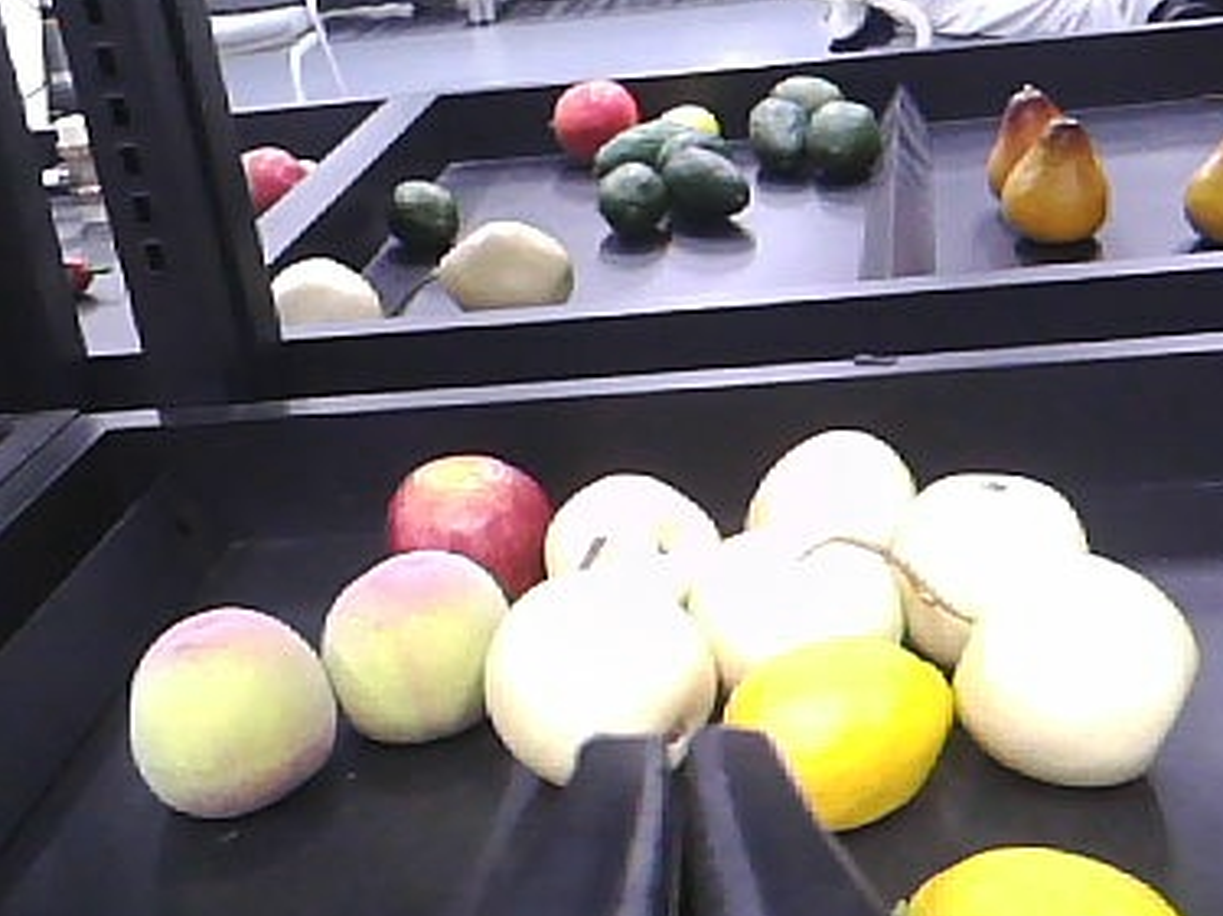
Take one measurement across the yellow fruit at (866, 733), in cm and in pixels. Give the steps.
True size ≈ 6.5 cm
Endpoints: (790, 651), (919, 789)
Size in the image = √((919 - 790)² + (789 - 651)²) = 189 px
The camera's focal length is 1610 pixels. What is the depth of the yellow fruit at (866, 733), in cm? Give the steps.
Distance = focal length · true size / size in the image = 1610 · 6.5 / 189 = 55.4 cm
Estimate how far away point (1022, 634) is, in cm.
55.9
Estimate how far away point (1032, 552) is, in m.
0.623
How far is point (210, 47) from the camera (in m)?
0.848
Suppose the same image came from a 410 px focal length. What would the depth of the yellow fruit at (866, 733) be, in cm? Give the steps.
Distance = focal length · true size / size in the image = 410 · 6.5 / 189 = 14.1 cm
